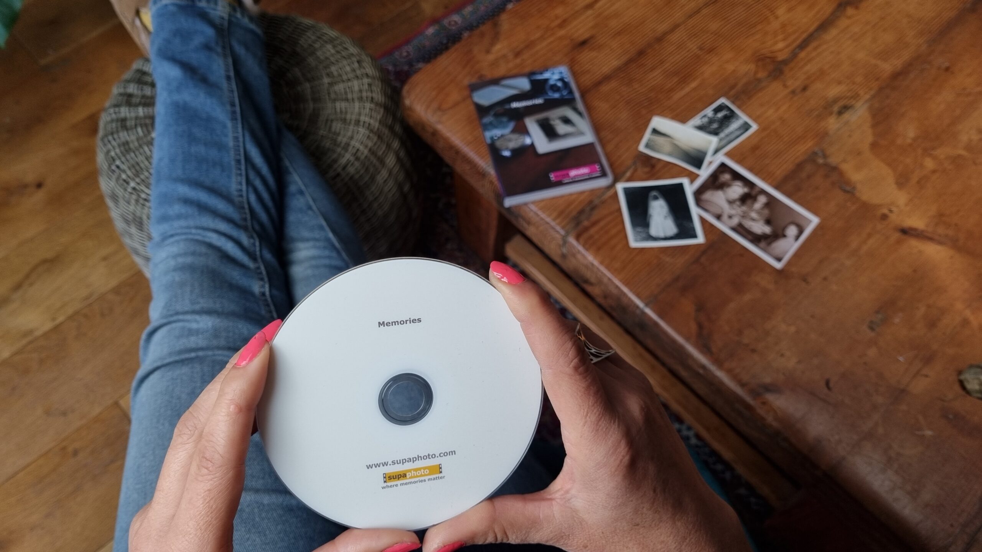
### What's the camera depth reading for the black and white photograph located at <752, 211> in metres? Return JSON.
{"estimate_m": 0.858}

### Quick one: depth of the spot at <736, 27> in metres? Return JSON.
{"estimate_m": 0.965}

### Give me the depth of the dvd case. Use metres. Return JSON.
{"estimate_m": 0.912}

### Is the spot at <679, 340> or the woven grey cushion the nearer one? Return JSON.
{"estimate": "spot at <679, 340>"}

